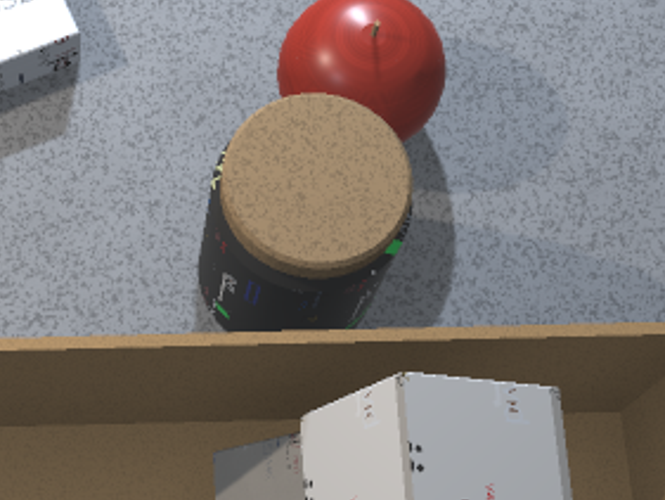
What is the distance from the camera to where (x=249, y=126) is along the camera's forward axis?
0.62 metres

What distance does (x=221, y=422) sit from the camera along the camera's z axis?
0.69 meters

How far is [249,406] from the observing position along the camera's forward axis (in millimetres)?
665

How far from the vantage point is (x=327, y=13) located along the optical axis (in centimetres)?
69.7

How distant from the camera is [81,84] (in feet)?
2.42

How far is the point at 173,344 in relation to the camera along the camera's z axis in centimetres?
57.4
